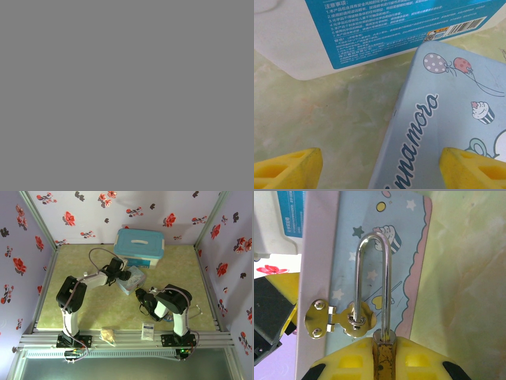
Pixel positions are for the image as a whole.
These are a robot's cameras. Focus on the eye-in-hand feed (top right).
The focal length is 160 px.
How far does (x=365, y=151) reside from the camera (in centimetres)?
16.0

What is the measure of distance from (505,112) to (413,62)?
0.225ft

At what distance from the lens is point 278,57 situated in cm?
12.6

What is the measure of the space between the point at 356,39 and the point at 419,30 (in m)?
0.064

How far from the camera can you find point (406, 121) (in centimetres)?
9.8

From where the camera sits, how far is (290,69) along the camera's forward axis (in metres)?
0.148

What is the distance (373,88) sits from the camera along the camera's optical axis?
0.602ft

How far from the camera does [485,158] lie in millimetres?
76

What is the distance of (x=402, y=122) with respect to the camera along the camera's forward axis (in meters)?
0.098

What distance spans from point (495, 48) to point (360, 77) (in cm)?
18.5

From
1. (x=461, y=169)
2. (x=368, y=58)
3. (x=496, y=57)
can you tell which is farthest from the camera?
(x=496, y=57)

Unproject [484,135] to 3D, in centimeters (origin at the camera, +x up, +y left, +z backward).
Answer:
(-2.5, -6.4, -9.9)

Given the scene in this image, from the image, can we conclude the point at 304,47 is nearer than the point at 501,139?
No

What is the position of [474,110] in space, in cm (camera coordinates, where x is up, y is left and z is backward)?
(-1.0, -6.1, -10.4)

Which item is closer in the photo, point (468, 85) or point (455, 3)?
point (468, 85)

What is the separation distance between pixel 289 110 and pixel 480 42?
25.0 centimetres

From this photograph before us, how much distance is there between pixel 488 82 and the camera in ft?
0.368

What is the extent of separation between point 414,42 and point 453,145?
116 millimetres

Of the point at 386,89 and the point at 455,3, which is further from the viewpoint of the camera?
the point at 386,89

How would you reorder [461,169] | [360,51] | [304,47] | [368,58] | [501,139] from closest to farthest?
1. [461,169]
2. [501,139]
3. [304,47]
4. [360,51]
5. [368,58]

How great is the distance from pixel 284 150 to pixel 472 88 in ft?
0.565

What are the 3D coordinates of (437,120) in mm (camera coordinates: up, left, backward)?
(-16, -36, -100)

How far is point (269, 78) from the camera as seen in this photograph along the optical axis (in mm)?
178
